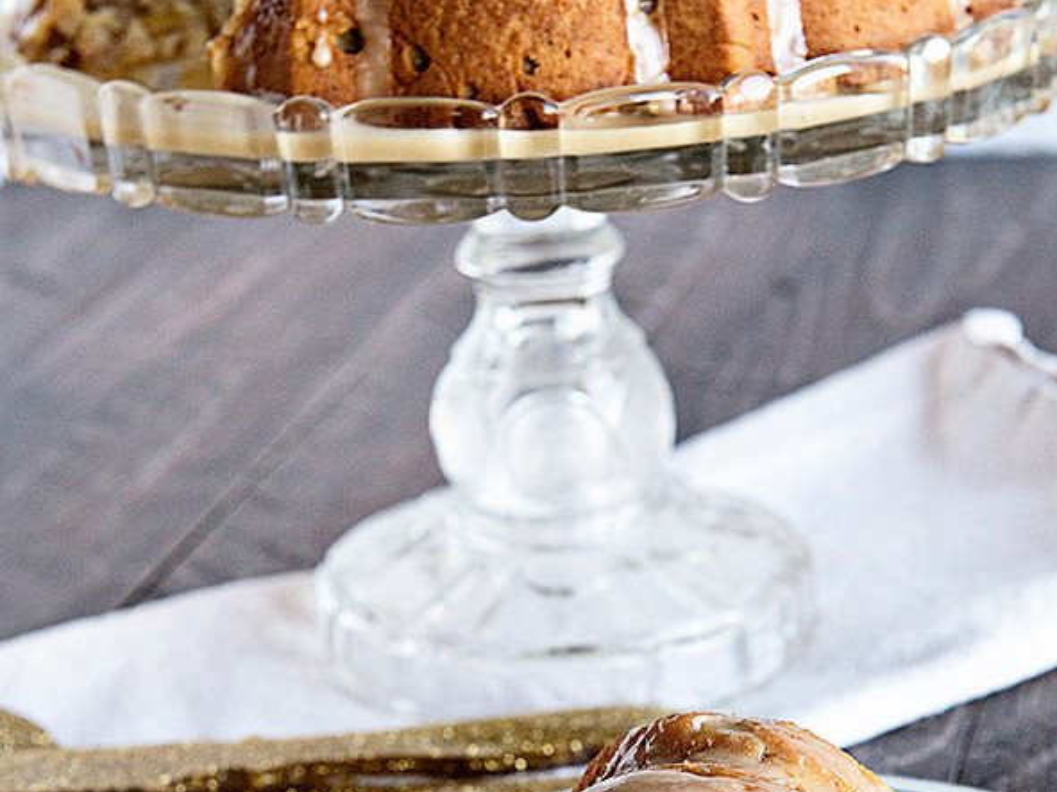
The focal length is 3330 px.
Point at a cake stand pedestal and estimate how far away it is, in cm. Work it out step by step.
Pixel: (558, 517)
Edges: (521, 219), (582, 699)
Size in the image = √((582 - 521)² + (699 - 219)²) = 484 px
Actual size ≈ 12.8 cm
Depth = focal length × actual size / size in the image = 3330 × 12.8 / 484 = 88.1 cm
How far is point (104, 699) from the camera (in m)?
0.869
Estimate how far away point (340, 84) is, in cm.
76.8
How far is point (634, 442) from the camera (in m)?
0.890
